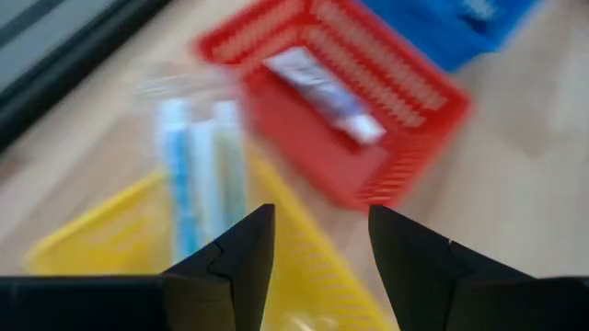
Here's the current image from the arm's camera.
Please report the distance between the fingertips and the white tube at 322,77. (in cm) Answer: 15.3cm away.
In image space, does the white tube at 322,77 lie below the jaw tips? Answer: No.
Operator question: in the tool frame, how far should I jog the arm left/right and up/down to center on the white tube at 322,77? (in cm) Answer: Go 0.9cm to the right and 4.3cm up.
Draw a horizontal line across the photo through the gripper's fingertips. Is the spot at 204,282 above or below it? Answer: In the photo, the spot at 204,282 is below the gripper's fingertips.
